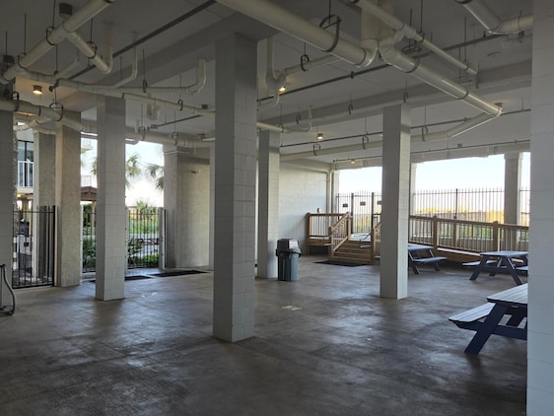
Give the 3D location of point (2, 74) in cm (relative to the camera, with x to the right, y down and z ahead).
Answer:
(-442, -215, 669)

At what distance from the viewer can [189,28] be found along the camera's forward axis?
5.72 meters

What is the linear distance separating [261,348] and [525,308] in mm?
2964

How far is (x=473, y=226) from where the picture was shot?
13893mm

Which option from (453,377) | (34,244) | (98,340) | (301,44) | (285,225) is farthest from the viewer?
(285,225)

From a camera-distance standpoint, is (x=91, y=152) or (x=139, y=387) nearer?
(x=139, y=387)

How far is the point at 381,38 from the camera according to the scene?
466 centimetres

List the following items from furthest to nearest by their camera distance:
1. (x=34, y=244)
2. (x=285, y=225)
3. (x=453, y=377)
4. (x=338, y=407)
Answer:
(x=285, y=225) > (x=34, y=244) > (x=453, y=377) > (x=338, y=407)

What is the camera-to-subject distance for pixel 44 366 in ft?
14.2

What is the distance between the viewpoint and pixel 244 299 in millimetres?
5453

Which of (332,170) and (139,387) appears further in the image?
(332,170)

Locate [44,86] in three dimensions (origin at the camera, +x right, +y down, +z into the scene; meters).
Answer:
(-4.78, -2.51, 8.58)

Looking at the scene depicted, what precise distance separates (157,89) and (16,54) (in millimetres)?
2650

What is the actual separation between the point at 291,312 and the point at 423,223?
9.91 m

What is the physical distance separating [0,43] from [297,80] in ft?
15.9

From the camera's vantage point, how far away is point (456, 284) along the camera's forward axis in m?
10.3

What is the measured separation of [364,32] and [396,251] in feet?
15.8

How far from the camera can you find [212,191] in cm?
1264

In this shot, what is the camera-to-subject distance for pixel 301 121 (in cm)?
998

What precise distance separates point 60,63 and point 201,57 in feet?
9.47

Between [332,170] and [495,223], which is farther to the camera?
[332,170]

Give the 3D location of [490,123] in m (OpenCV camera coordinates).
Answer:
(5.56, -2.19, 11.12)

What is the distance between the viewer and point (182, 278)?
10757 mm
